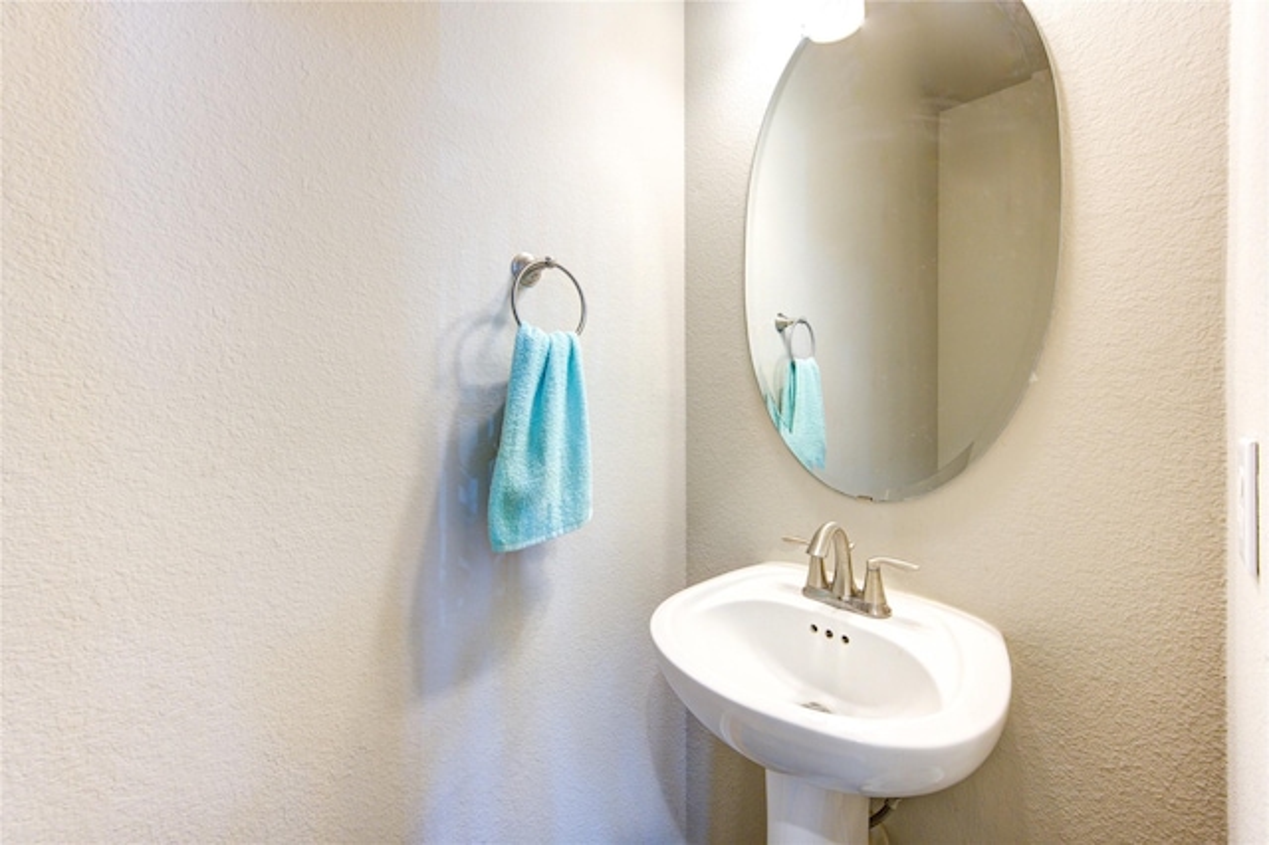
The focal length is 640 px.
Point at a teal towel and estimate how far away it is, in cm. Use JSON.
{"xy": [542, 445], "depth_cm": 97.9}
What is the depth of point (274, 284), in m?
0.830
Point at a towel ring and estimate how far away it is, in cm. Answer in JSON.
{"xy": [534, 274], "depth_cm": 104.0}
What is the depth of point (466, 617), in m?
1.003
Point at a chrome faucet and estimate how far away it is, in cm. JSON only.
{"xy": [845, 574], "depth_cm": 96.6}
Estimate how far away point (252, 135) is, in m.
0.813
